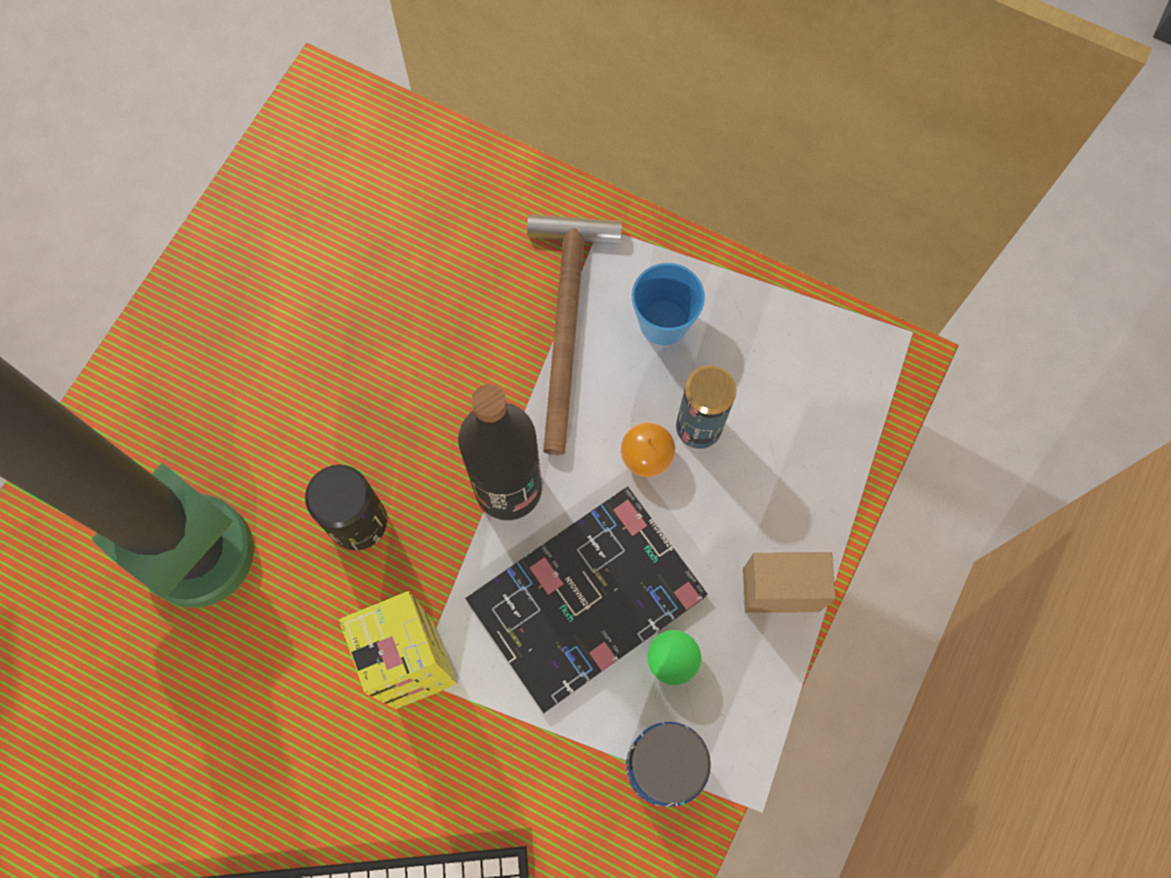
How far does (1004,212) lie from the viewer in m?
1.44

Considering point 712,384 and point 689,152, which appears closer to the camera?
point 712,384

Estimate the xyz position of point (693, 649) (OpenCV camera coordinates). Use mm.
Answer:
(111, 217, 1234)

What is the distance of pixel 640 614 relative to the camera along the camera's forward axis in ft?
4.20

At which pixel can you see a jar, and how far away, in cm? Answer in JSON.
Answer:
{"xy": [667, 764], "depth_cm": 114.1}

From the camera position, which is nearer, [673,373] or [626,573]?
[626,573]

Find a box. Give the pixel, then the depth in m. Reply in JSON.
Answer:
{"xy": [788, 581], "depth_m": 1.216}

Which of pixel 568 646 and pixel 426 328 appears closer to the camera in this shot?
pixel 568 646

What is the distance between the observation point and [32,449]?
87.5 cm

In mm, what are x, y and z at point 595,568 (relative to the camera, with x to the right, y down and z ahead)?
(11, 140, 1294)

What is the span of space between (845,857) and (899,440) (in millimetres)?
876

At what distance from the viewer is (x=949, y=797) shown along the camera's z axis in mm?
1536

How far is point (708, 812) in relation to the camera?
1.24 metres

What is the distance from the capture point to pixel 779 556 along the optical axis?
4.014 ft

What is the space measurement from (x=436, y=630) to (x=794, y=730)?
90.1cm

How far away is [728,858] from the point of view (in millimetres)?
1915

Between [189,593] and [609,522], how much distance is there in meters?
0.45

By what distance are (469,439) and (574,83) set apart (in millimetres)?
723

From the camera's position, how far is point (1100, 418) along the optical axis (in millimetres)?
2136
